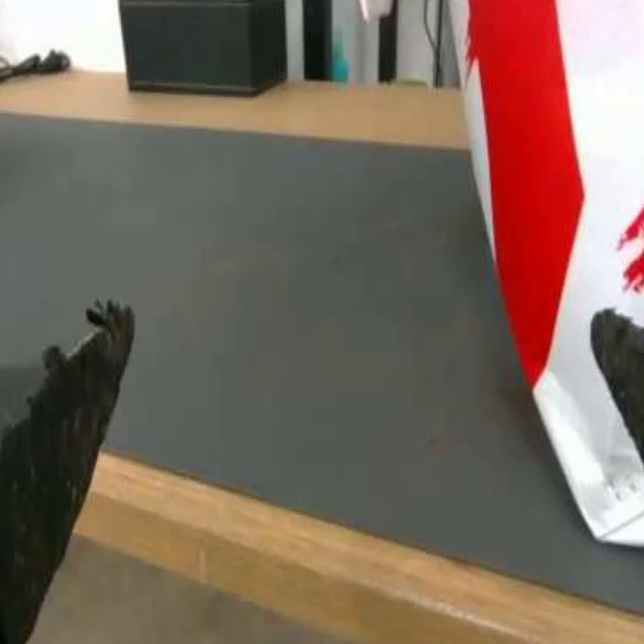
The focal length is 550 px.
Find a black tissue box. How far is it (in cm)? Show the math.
Position in the image: (208, 43)
Edges: (123, 42), (284, 42)
Size in the image = 284 - 123 = 161 px
Physical size: about 22.8 cm
Distance = focal length * physical size / size in the image = 550 * 22.8 / 161 = 77.9 cm
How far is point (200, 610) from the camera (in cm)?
123.0
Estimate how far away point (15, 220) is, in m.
0.431
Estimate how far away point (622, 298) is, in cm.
17.4
